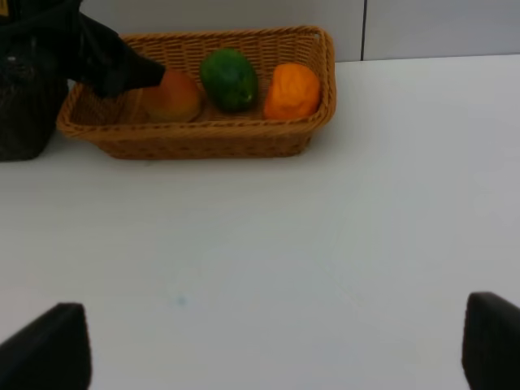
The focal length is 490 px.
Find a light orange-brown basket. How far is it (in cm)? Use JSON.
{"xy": [122, 140], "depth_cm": 52.8}
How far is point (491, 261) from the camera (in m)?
0.461
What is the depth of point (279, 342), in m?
0.421
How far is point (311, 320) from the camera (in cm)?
43.3
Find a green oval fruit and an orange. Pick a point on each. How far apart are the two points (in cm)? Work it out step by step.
Green oval fruit: pixel (228, 75), depth ≈ 59.9 cm
Orange: pixel (293, 95), depth ≈ 55.7 cm
Offset in the image plane ≈ 8.3 cm
Depth offset = 59.9 - 55.7 = 4.2 cm
Total distance = sqrt(offset in the image plane^2 + depth offset^2) = sqrt(8.3^2 + 4.2^2) = 9.3 cm
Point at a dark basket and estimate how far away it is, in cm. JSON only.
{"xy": [29, 107], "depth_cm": 56.3}
